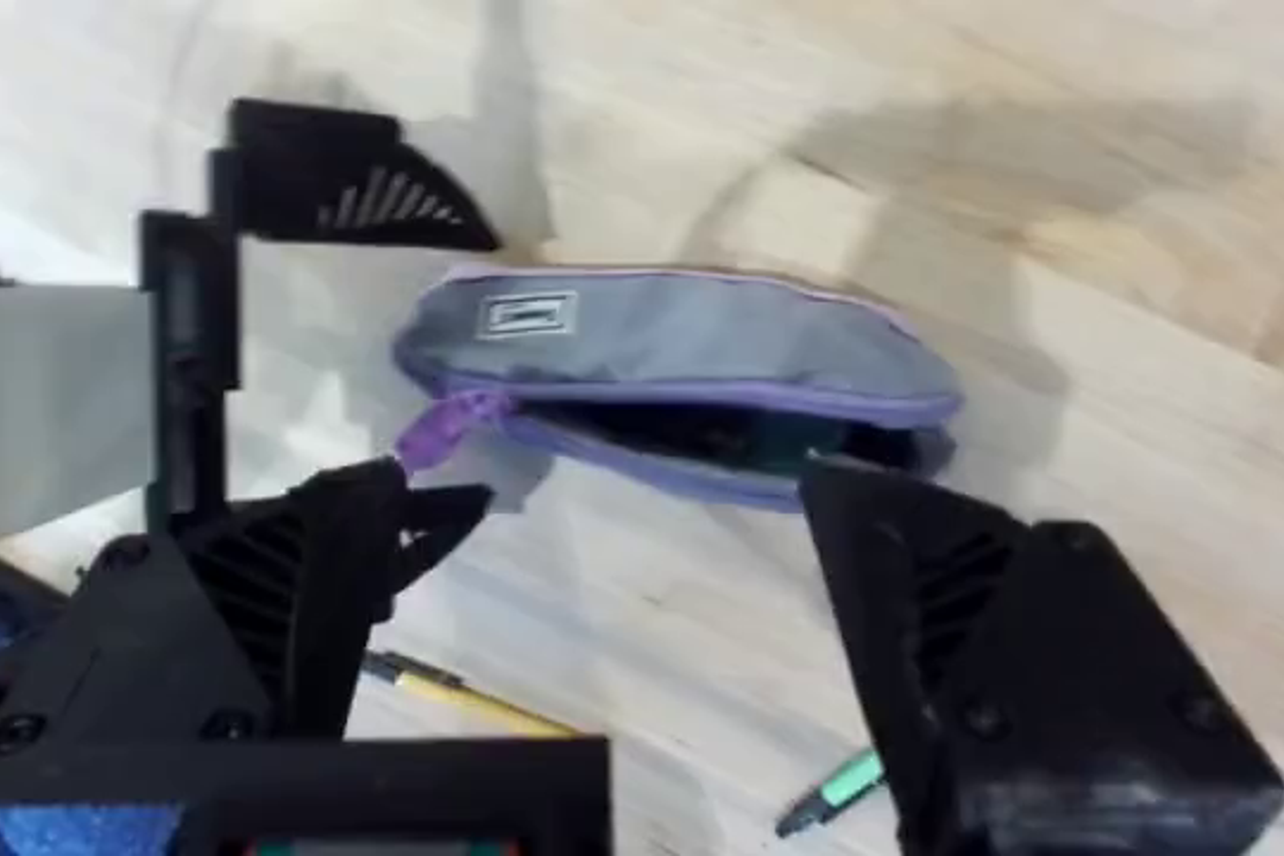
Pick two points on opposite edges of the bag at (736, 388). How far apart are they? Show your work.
Real span ≈ 20.6 cm
Endpoints: (393, 352), (951, 412)
Span in the image = √((951 − 393)² + (412 − 352)²) = 561 px
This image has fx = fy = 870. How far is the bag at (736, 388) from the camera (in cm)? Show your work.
Distance from the camera = focal length × real span / span in the image = 870 × 20.6 / 561 = 31.9 cm
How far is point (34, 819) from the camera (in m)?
0.10
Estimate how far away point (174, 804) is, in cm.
9.5
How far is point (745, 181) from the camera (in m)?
0.37
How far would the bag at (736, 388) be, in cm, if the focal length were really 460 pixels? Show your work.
Distance from the camera = focal length × real span / span in the image = 460 × 20.6 / 561 = 16.9 cm
